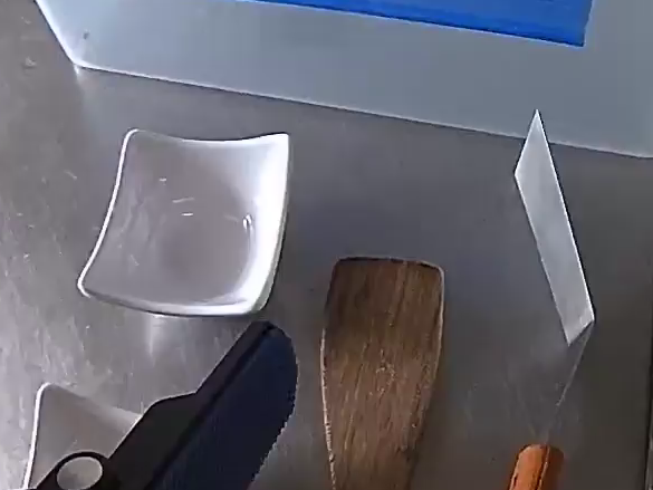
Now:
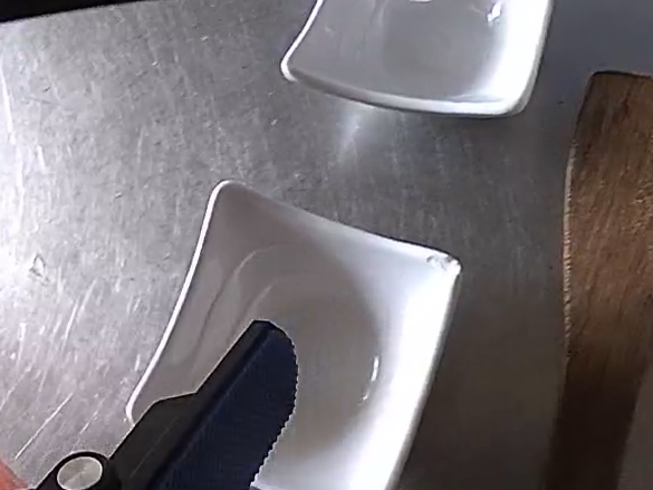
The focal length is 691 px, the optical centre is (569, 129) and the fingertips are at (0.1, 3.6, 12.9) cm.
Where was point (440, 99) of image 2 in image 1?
[204, 303]
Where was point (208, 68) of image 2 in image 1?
[32, 283]
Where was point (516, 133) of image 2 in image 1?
[278, 320]
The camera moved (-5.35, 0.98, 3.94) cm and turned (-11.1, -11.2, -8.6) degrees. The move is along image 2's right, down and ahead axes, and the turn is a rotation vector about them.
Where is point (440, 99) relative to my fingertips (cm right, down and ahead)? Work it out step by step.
In image 1: (204, 303)
Lens distortion: too large to triangulate
Estimated depth ≈ 23.9 cm
Right of the camera = (x - centre x) · depth / focal length = (440 - 569) · 23.9 / 691 = -4.5 cm
Down from the camera = (y - centre y) · depth / focal length = (99 - 129) · 23.9 / 691 = -1.0 cm
Offset = (right, down, depth) - fingertips = (-4.5, -1.0, 23.9) - (0.1, 3.6, 12.9) = (-4.6, -4.6, 11.0) cm
Would the fingertips close on that exact spot? no
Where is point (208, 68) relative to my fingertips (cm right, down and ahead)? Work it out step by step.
In image 1: (32, 283)
Lens distortion: too large to triangulate
Estimated depth ≈ 25.5 cm
Right of the camera ≈ -14.8 cm
Down from the camera ≈ -2.5 cm
Offset = (right, down, depth) - fingertips = (-14.8, -2.5, 25.5) - (0.1, 3.6, 12.9) = (-14.9, -6.1, 12.6) cm
Would the fingertips close on that exact spot? no
